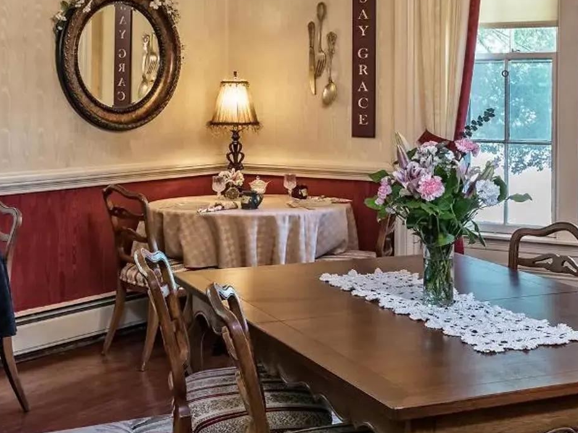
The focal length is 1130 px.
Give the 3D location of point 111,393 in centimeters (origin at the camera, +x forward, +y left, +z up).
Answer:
(544, 84, -85)

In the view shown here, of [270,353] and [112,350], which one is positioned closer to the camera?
[270,353]

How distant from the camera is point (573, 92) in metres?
6.02

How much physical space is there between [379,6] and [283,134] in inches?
41.8

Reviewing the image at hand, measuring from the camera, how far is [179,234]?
6.06 meters

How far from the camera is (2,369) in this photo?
237 inches

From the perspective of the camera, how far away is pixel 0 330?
4712mm

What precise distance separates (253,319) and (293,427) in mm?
331

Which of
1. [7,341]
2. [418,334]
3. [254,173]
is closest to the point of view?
[418,334]

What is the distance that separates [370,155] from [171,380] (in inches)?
145

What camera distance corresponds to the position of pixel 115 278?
6725 mm

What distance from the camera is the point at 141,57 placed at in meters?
6.69

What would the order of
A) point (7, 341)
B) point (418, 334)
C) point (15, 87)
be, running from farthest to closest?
1. point (15, 87)
2. point (7, 341)
3. point (418, 334)

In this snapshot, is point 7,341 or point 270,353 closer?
point 270,353

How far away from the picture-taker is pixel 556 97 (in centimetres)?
610

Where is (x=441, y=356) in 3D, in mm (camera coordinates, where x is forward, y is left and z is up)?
(2752, -375, -346)

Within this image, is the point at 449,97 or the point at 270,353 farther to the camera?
the point at 449,97

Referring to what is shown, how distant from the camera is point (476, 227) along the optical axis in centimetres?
335

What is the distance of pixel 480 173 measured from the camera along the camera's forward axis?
3.32 m

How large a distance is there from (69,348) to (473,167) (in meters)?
3.67

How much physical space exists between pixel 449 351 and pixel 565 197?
347 cm

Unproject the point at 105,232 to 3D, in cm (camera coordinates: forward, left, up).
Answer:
(663, 105, -9)

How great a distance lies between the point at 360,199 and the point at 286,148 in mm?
690
